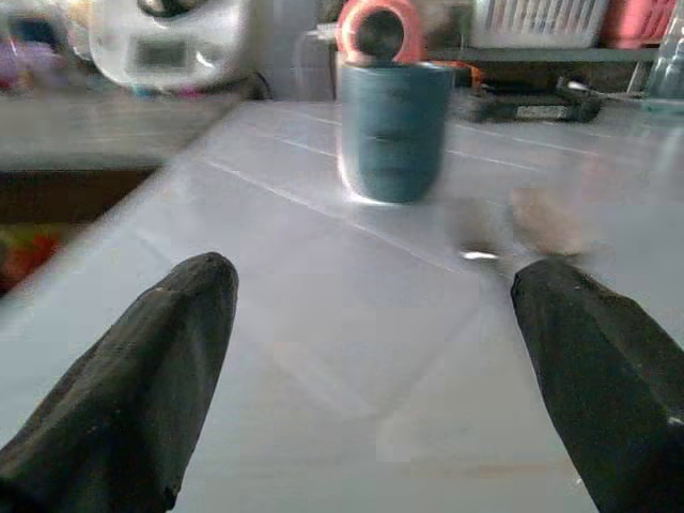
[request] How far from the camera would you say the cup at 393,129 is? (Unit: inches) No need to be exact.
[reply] The distance between the lens and the cup at 393,129 is 12 in.
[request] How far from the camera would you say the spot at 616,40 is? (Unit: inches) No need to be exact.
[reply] The distance between the lens and the spot at 616,40 is 31 in.
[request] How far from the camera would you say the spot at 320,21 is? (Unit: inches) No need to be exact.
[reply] The distance between the lens and the spot at 320,21 is 36 in.
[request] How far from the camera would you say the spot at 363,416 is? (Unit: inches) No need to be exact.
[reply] The distance between the lens and the spot at 363,416 is 6 in.
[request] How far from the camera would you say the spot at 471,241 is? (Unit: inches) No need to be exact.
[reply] The distance between the lens and the spot at 471,241 is 11 in.
